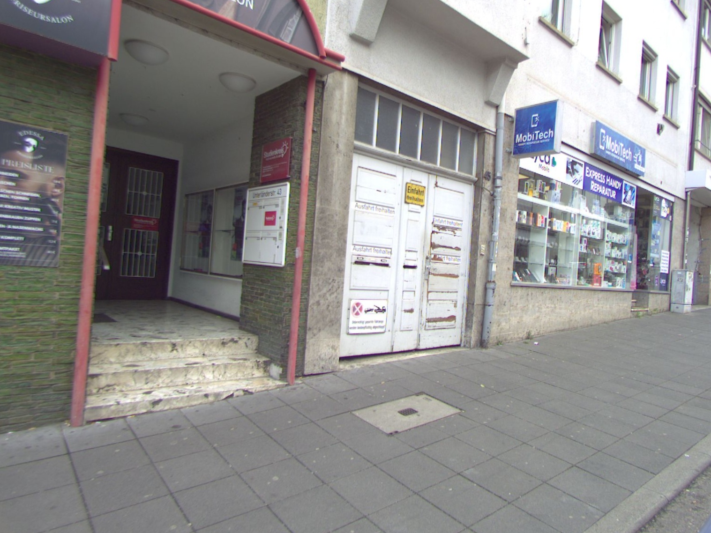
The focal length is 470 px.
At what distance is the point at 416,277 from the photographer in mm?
6004

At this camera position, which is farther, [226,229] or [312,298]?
[226,229]

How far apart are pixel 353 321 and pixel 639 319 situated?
746 cm

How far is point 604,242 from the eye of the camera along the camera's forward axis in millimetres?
9284

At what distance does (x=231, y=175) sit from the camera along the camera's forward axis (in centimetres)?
653

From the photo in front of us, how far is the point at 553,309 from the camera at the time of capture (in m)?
7.90

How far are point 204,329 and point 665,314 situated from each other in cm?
1026

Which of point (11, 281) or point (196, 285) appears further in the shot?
point (196, 285)

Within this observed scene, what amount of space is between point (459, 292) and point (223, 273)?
3.33m

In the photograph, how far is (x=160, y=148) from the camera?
26.3 feet

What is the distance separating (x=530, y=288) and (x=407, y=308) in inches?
104

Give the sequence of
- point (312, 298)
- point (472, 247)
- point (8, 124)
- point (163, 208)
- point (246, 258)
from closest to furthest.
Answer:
point (8, 124)
point (312, 298)
point (246, 258)
point (472, 247)
point (163, 208)

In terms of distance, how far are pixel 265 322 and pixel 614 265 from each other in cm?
779

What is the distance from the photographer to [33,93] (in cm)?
333

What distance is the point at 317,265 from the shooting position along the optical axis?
15.9 feet

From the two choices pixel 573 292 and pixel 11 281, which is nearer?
pixel 11 281

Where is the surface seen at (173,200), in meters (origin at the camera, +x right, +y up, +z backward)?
(-3.13, 1.09, -8.14)

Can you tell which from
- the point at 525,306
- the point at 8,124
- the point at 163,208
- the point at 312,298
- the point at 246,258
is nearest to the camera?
the point at 8,124

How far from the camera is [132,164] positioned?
25.4 feet

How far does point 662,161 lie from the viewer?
426 inches

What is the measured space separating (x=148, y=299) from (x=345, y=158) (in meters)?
4.79

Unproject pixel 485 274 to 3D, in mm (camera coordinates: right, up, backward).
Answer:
(1886, -110, -6654)

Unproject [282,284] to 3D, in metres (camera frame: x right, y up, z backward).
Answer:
(-0.72, -0.17, -4.70)
